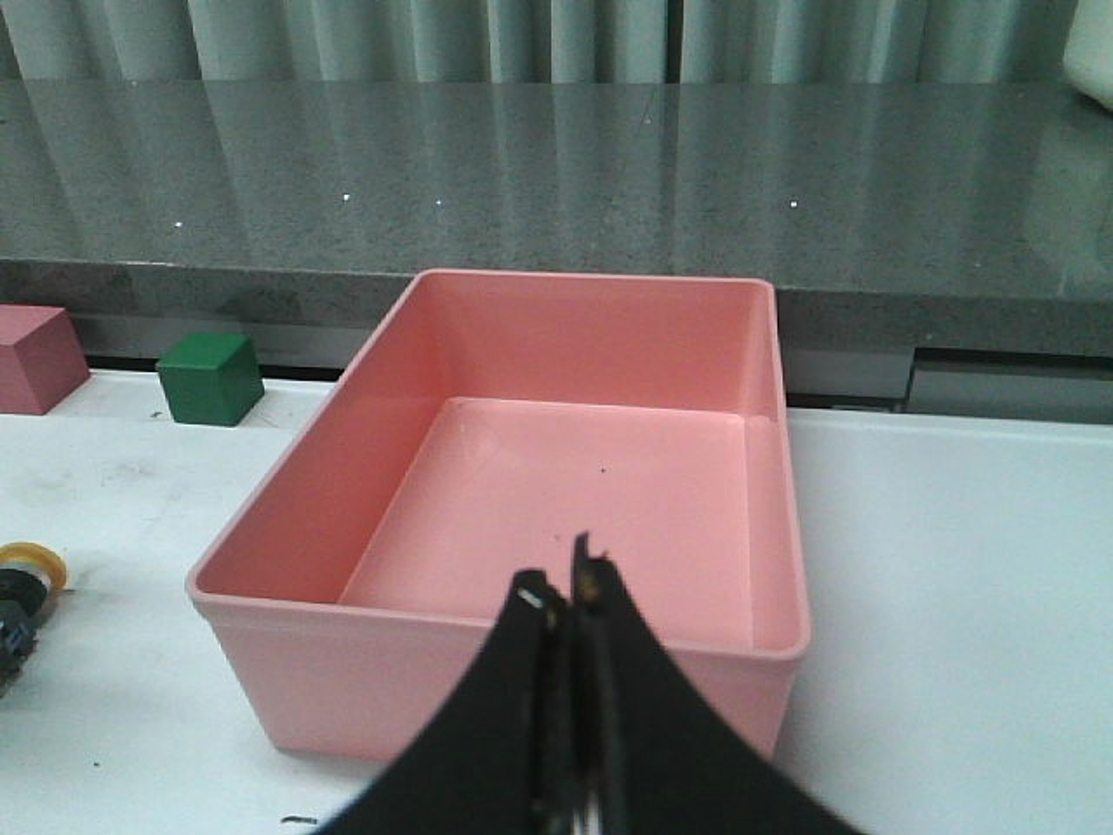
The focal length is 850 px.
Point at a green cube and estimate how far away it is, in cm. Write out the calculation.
Position in the image: (211, 378)
Opposite edges: (199, 333), (221, 424)
Span in the image = √((221 − 199)² + (424 − 333)²) = 94 px
True span ≈ 7.0 cm
Depth = focal length × true span ÷ span in the image = 850 × 7.0 ÷ 94 = 63.3 cm
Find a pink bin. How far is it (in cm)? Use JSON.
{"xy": [515, 413], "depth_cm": 61.2}
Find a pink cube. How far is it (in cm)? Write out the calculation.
Position in the image: (44, 366)
Opposite edges: (44, 307), (44, 413)
Span in the image = 413 − 307 = 106 px
True span ≈ 8.0 cm
Depth = focal length × true span ÷ span in the image = 850 × 8.0 ÷ 106 = 64.2 cm
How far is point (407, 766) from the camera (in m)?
0.071
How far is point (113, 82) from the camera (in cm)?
120.5
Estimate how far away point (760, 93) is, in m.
1.040
